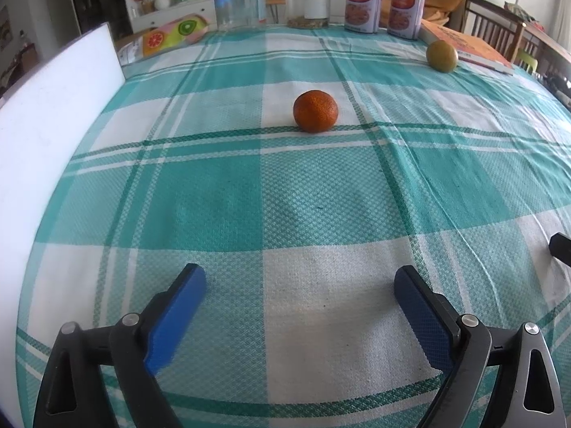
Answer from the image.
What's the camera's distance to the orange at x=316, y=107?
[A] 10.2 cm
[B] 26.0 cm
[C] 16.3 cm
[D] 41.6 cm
C
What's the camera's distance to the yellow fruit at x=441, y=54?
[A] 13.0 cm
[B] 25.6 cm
B
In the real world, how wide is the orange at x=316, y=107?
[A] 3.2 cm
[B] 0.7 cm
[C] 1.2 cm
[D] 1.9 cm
A
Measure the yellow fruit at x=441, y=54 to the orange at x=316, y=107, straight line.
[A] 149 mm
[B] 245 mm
B
